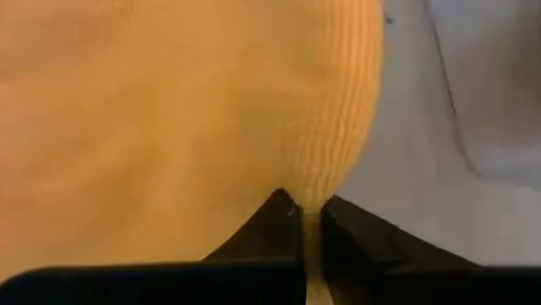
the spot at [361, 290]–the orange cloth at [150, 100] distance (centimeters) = 12
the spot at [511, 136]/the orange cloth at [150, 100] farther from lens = spot at [511, 136]
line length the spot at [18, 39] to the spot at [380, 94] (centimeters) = 17
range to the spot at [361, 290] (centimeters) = 6
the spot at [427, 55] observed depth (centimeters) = 18
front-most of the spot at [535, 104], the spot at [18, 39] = spot at [18, 39]
